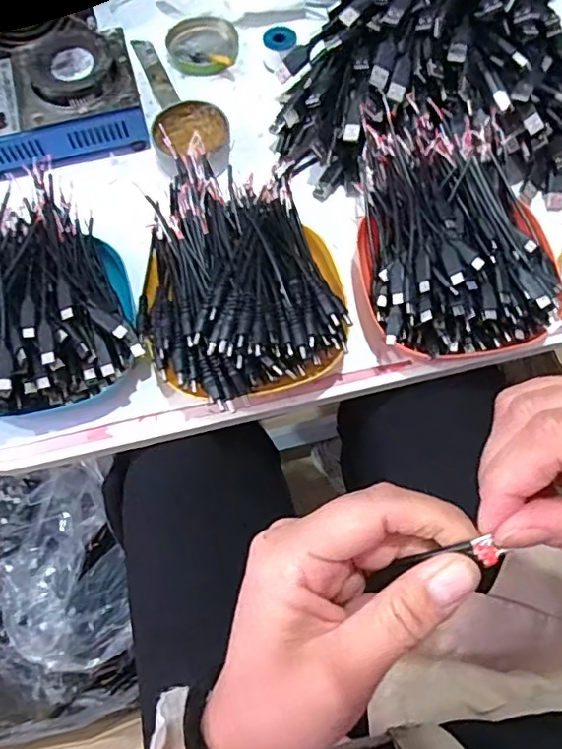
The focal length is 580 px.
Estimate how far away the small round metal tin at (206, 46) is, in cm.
54.2
